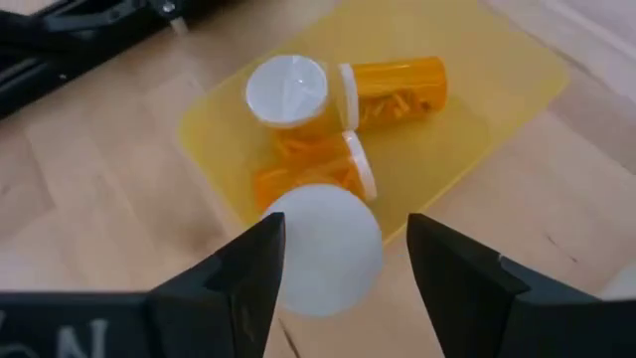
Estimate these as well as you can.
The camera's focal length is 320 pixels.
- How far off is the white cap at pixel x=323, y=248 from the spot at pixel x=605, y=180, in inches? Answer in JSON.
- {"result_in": 8.4}
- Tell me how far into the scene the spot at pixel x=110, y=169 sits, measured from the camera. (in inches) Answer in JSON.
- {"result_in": 9.3}
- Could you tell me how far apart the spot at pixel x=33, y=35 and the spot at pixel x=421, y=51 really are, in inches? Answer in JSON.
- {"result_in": 11.5}
